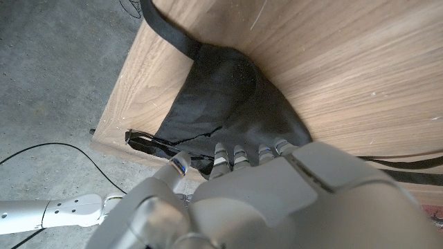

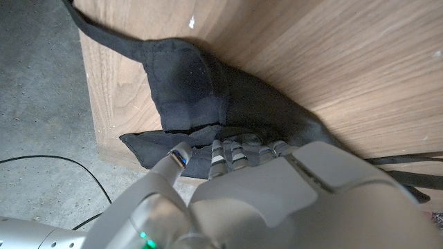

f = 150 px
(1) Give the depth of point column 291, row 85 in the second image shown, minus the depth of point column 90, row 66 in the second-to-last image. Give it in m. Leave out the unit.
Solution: -0.707
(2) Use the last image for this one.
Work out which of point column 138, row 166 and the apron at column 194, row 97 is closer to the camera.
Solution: apron at column 194, row 97
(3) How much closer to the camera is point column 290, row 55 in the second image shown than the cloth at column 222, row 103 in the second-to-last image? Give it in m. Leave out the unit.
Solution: 0.078
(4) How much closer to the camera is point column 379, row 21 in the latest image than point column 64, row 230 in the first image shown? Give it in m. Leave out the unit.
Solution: 0.595
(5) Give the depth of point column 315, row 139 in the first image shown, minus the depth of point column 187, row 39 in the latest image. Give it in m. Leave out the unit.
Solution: 0.129
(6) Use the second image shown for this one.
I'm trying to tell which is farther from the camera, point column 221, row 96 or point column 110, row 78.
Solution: point column 110, row 78
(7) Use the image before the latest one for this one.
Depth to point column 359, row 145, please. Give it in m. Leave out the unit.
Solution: 0.222
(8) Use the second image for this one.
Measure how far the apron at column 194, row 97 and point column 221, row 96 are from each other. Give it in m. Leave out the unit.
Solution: 0.026
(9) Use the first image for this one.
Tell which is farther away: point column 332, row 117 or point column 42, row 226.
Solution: point column 42, row 226
